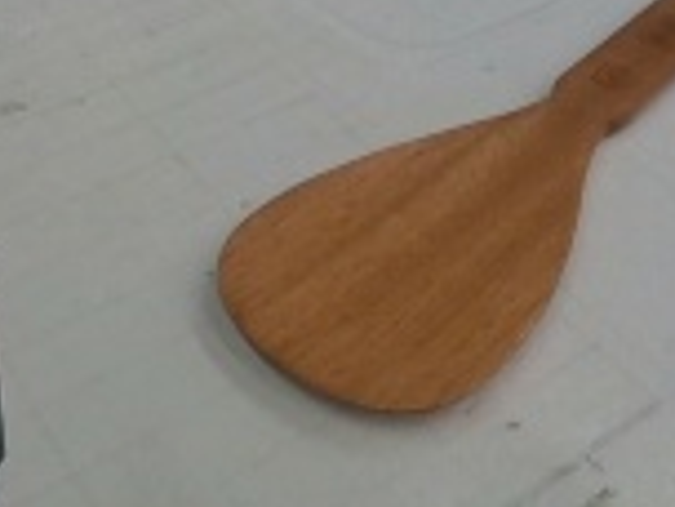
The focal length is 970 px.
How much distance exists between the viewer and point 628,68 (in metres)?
0.299

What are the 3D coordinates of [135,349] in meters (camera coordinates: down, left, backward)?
(0.023, 0.049, -0.228)

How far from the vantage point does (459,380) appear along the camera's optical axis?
0.216 meters

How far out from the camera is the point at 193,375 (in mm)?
224

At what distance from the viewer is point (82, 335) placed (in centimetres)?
23.0

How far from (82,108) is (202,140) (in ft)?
0.131

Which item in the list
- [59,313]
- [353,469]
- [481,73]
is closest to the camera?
[353,469]

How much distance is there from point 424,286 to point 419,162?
0.150ft

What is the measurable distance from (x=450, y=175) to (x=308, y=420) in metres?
0.084

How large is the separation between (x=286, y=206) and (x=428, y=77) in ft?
0.264

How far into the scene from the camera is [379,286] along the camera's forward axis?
236 mm

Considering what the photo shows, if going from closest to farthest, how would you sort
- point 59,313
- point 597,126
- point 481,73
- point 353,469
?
point 353,469
point 59,313
point 597,126
point 481,73

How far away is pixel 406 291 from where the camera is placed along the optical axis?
23.5cm

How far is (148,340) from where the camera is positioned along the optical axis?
0.231 meters

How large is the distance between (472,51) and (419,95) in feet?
0.099

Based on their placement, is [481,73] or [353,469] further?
[481,73]

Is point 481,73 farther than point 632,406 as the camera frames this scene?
Yes

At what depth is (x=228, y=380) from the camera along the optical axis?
22.4 centimetres

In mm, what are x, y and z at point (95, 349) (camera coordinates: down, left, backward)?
(23, 58, -228)

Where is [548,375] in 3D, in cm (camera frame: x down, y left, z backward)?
(2.9, -4.9, -22.9)

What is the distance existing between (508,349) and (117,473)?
0.301 ft

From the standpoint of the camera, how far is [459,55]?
31.5 cm
